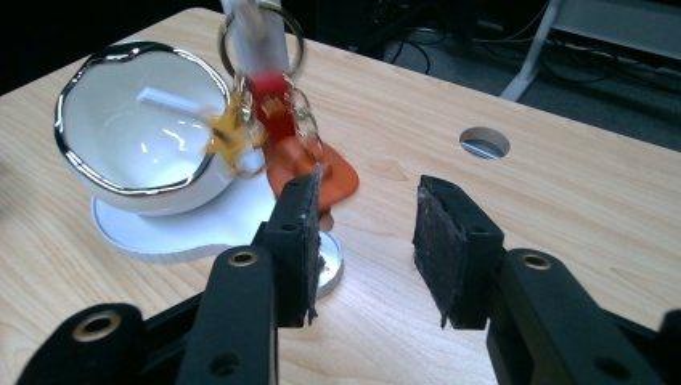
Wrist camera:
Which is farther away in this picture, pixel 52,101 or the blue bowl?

Blue bowl not visible.

